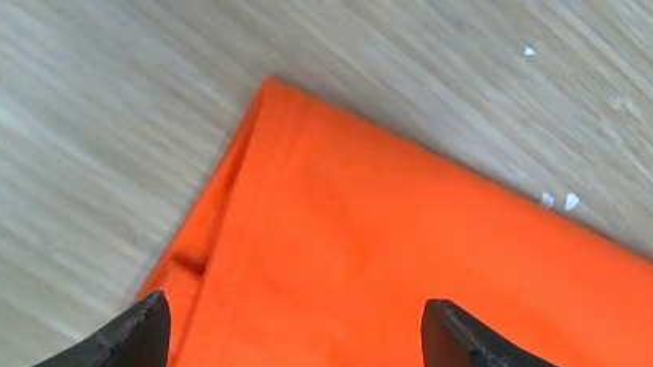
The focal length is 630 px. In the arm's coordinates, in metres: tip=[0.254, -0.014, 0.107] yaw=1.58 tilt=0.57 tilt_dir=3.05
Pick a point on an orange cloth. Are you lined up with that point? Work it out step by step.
Orange cloth: at (300, 270)
Where the gripper would land: (286, 205)
Gap right in the image ≈ 0.006 m
Gap up in the image ≈ -0.028 m
Image right, in the arm's axes = (cos(yaw), sin(yaw)) = (cos(1.58), sin(1.58)) = (-0.009, 1.000)
Image up, in the arm's axes = (-sin(yaw), cos(yaw)) = (-1.000, -0.009)
Move = gap right * image right + gap up * image up = 0.006 * (-0.009, 1.000) + (-0.028) * (-1.000, -0.009) = (0.028, 0.006) m
Target = tip + move = (0.254, -0.014) + (0.028, 0.006) = (0.282, -0.008) m
Distance to move = sqrt(0.028^2 + 0.006^2) = 0.029 m
Lined up (within 0.02 m)? 0.029 >= 0.02, so no
